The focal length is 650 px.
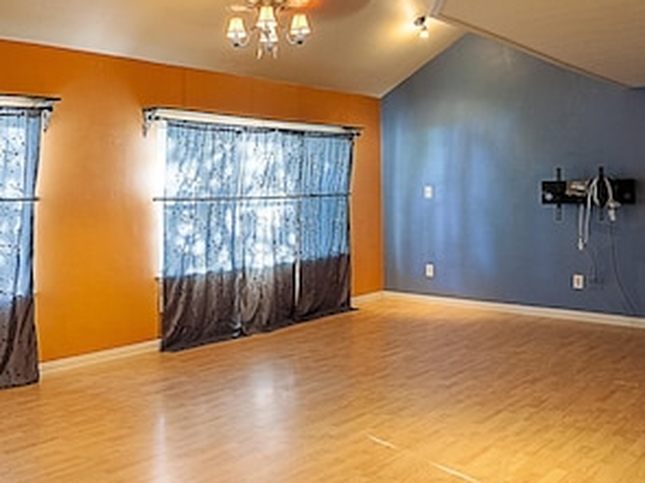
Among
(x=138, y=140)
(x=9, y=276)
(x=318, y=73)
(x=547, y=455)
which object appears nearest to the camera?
(x=547, y=455)

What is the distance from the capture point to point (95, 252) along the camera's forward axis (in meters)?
4.94

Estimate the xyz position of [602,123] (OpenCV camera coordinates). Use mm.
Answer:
(2708, -1193, 6921)

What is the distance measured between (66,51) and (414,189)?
15.1ft

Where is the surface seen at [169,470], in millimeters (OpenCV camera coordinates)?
(-760, 1116, 3195)

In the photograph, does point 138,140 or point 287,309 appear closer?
point 138,140

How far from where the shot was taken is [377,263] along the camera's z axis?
8.21 meters

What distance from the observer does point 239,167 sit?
239 inches

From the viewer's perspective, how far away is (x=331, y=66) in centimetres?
665

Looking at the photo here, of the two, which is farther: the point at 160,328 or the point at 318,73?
the point at 318,73

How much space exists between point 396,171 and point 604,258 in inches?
94.9

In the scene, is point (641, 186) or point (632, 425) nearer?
point (632, 425)

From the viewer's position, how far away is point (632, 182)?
22.3 feet

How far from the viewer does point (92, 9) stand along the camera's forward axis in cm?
427

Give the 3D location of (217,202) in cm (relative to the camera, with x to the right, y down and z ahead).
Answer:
(-97, -36, 586)

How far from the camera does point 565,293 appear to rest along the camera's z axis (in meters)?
7.24

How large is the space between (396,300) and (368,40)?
320 cm

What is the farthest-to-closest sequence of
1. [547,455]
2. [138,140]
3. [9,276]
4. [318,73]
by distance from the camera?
[318,73] > [138,140] > [9,276] > [547,455]

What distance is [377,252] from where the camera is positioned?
820 cm

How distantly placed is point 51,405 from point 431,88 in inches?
218

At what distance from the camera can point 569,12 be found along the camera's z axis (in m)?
3.91

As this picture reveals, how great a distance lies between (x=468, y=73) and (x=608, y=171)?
5.83 feet

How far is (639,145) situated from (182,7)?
15.2ft
